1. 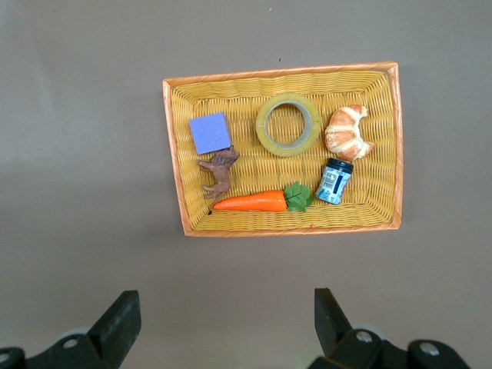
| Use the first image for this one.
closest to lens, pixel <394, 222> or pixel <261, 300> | Pixel <394, 222>. |
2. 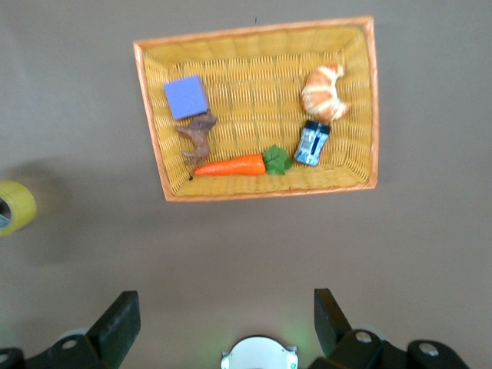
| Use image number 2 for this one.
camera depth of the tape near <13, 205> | 590 millimeters. |
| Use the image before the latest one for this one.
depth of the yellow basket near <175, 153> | 518 millimeters. |
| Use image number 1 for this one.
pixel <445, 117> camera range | 546 millimeters. |
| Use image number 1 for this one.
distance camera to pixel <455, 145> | 553 millimeters. |
